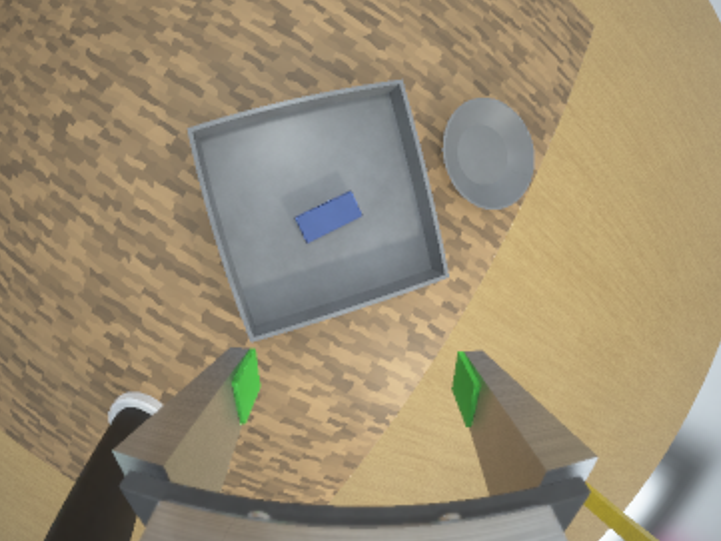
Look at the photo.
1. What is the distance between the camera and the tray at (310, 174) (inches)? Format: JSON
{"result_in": 14.5}
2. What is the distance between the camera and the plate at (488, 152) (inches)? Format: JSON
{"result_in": 16.3}
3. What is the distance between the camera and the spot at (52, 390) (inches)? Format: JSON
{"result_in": 13.2}
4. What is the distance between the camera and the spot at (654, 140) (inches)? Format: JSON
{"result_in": 59.8}
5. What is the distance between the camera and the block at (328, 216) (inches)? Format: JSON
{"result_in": 14.4}
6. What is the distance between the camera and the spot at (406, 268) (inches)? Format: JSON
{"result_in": 16.4}
